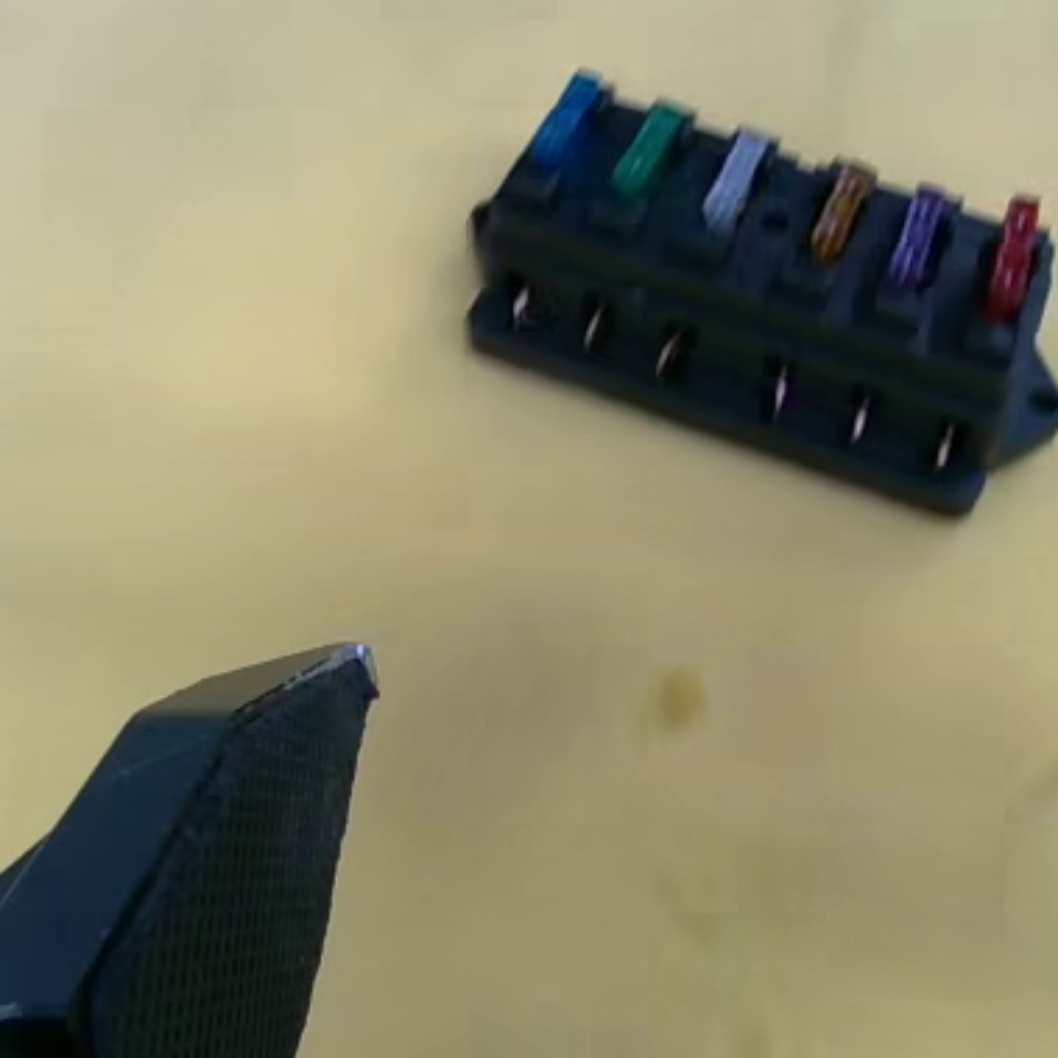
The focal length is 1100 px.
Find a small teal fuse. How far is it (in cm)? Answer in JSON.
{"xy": [556, 138], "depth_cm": 18.0}
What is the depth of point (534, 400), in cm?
19.5
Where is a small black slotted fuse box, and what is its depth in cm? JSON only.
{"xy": [830, 319], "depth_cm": 17.0}
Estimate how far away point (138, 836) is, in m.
0.064
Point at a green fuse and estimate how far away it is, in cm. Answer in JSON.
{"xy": [637, 166], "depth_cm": 17.5}
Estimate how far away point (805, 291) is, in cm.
17.0
